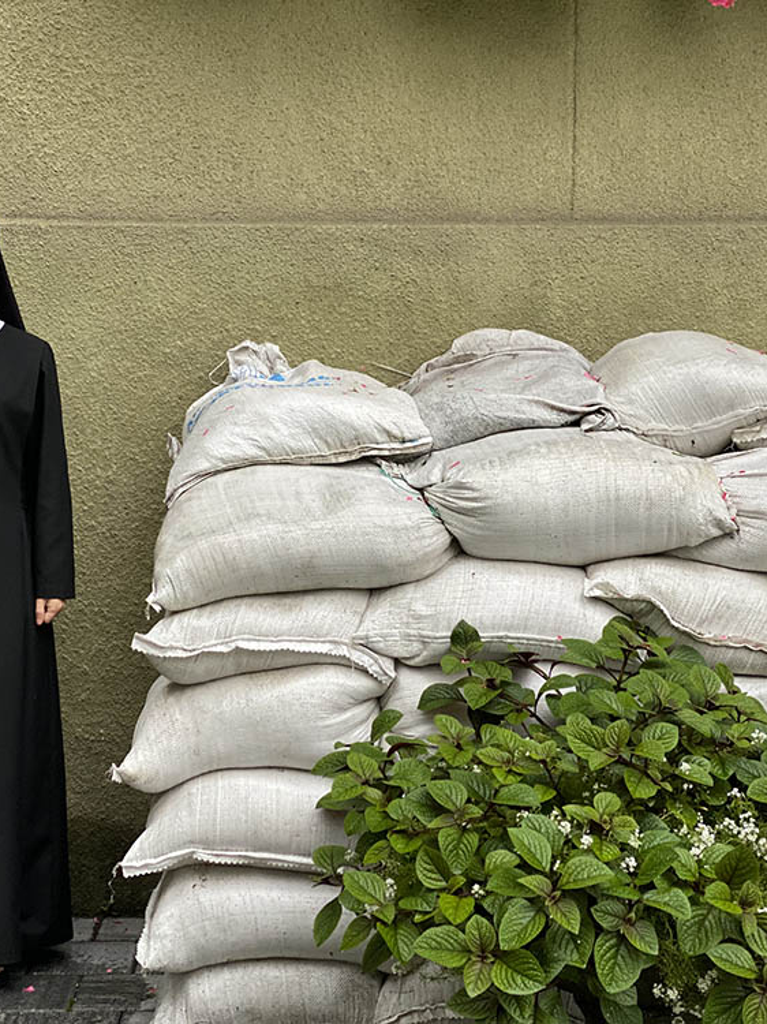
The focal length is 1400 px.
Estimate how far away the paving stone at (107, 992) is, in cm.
345.9
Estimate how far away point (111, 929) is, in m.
3.908
